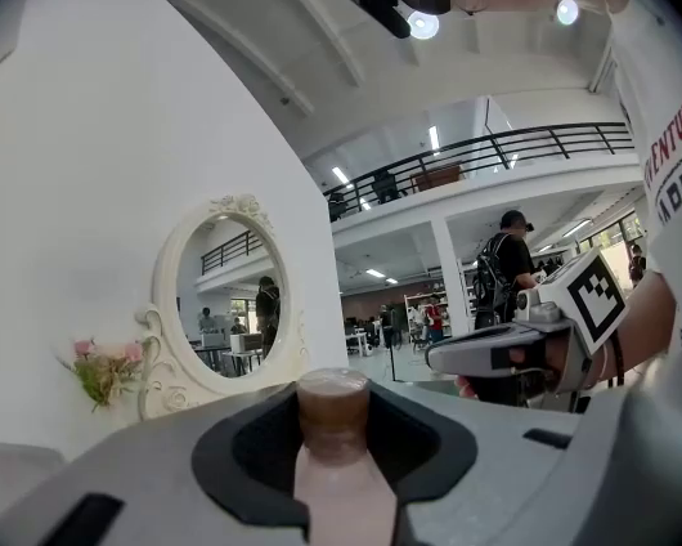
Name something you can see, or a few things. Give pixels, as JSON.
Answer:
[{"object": "bottle", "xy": [336, 487]}]

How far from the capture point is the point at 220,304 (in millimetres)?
570

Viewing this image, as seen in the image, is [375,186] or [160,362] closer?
[160,362]

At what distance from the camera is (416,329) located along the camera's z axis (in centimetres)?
531.6

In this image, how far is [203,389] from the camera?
1.325 feet

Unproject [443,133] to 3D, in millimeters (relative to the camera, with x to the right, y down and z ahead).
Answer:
(2563, -3486, 4065)

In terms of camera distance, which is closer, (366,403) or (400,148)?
(366,403)

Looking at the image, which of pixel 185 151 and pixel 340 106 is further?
pixel 340 106

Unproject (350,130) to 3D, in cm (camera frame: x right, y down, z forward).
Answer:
(26.3, -330.1, 402.3)

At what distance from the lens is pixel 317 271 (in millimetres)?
1113

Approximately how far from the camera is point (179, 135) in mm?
472

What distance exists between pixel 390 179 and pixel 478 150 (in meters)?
1.722

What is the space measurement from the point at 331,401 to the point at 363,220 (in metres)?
3.373

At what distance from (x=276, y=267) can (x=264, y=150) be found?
25.35 inches

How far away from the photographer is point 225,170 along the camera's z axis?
64.1 centimetres

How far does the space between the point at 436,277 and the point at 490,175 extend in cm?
347.9

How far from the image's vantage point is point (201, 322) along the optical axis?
1.594ft

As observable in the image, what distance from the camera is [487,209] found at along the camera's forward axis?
253.5 centimetres
